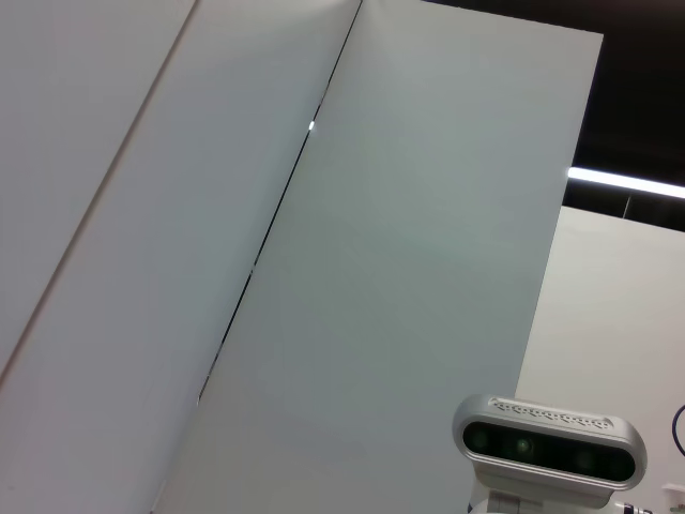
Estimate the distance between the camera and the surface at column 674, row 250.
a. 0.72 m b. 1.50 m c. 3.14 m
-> c
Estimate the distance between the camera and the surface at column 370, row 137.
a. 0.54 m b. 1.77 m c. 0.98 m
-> c
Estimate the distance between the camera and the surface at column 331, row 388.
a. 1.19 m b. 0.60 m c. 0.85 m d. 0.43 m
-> c
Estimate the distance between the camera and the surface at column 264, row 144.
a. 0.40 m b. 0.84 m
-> b
